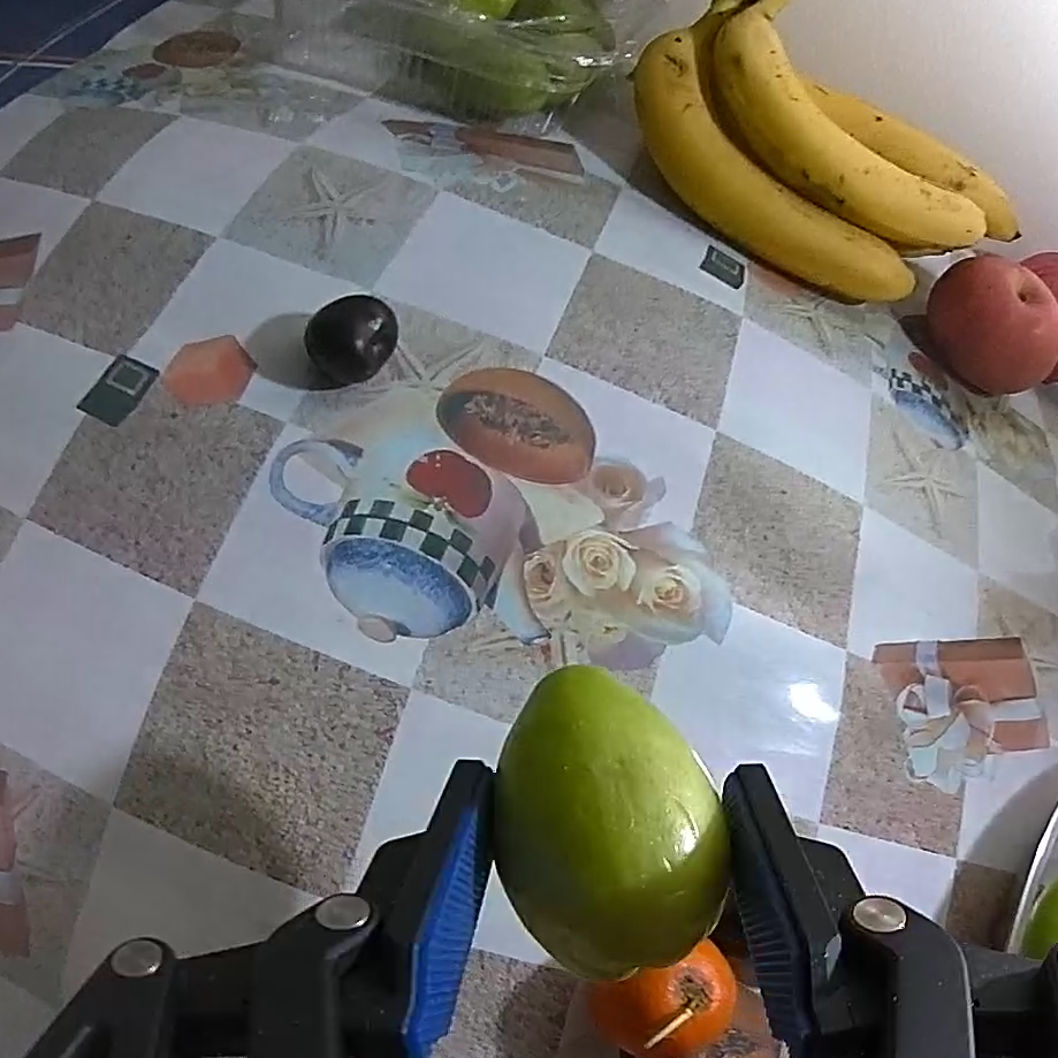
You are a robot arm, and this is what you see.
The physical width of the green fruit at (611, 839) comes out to 0.038 m.
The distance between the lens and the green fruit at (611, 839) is 0.102 m.
